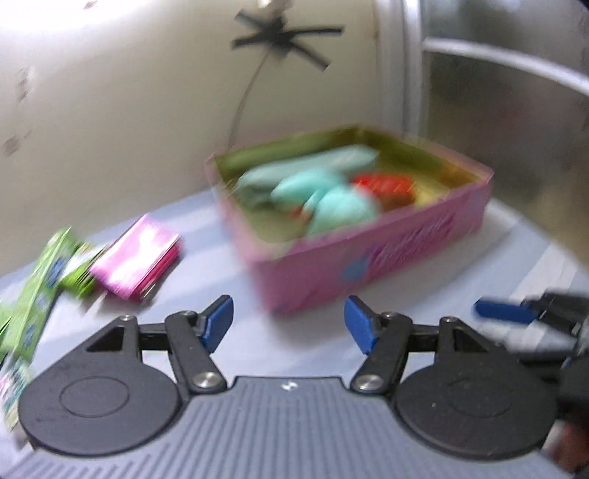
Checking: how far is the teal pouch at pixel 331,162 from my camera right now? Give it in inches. Roughly 16.0 in.
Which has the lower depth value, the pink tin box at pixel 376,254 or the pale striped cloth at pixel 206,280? The pink tin box.
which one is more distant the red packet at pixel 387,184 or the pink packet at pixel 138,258 The red packet.
